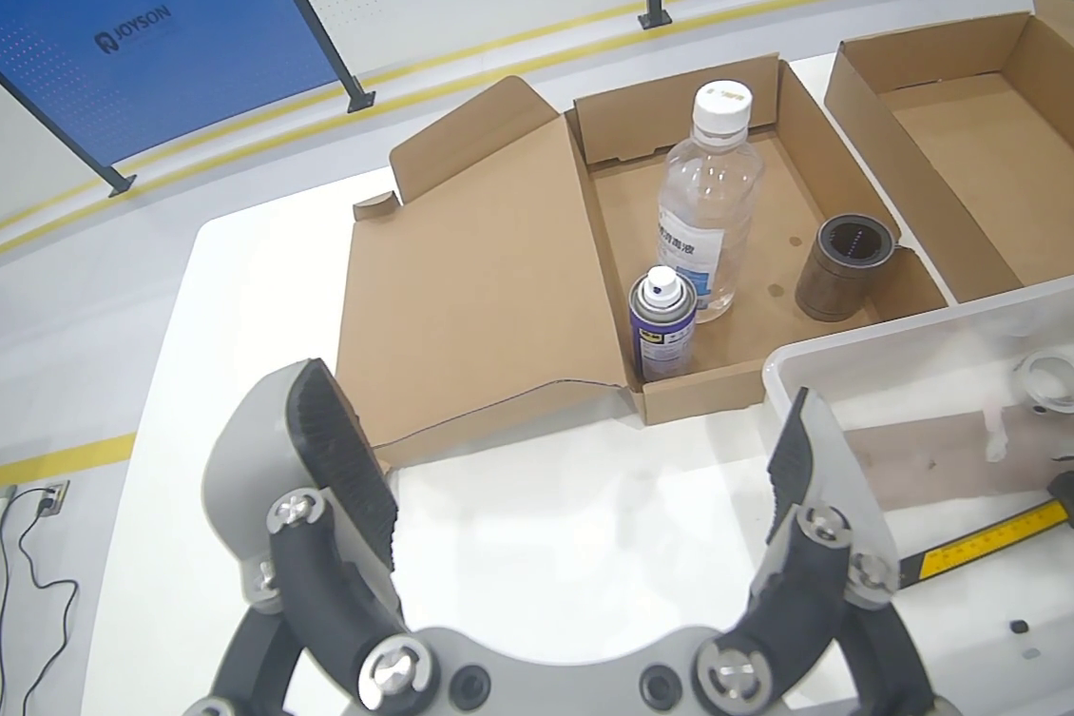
width of the black cylinder at (854, 246) in scene (cm): 4.8
camera-nearest of the spray can at (661, 299) and the black cylinder at (854, 246): spray can
the black cylinder at (854, 246) tip-to-tip length (cm): 8.2
